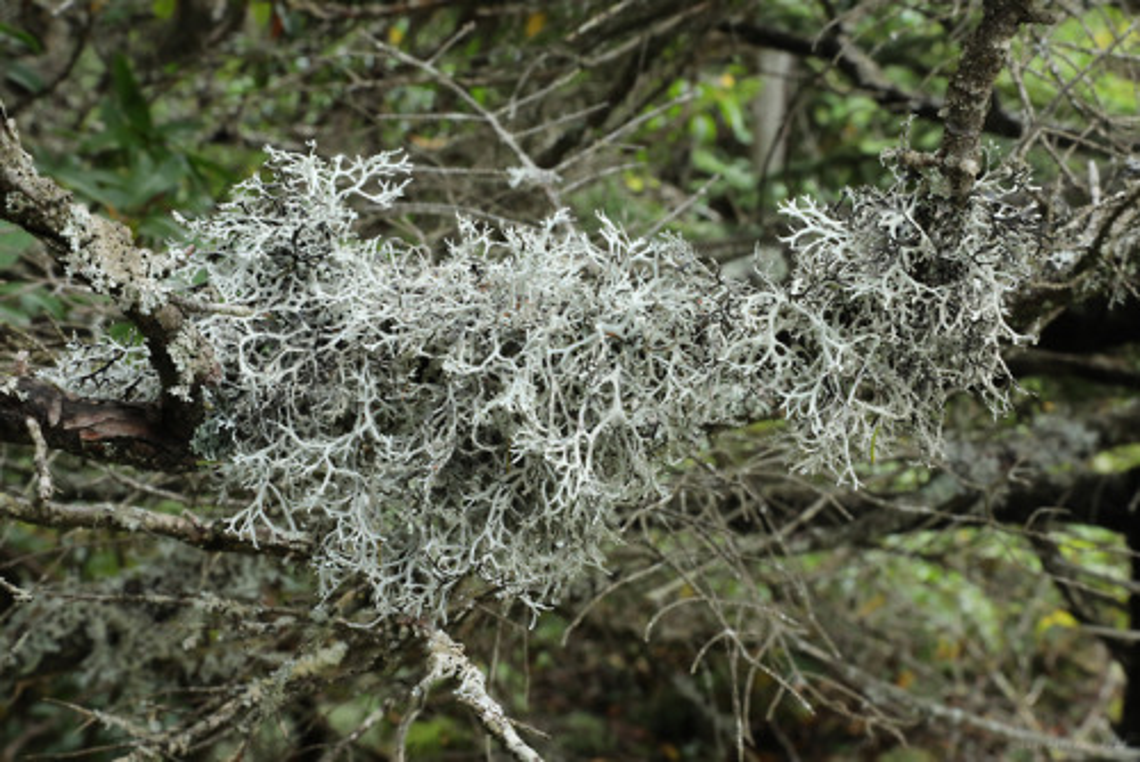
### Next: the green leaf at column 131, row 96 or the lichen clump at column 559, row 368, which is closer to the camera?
The lichen clump

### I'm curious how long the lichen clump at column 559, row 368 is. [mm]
282 millimeters

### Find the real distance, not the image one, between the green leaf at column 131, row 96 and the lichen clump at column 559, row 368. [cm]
34.4 centimeters

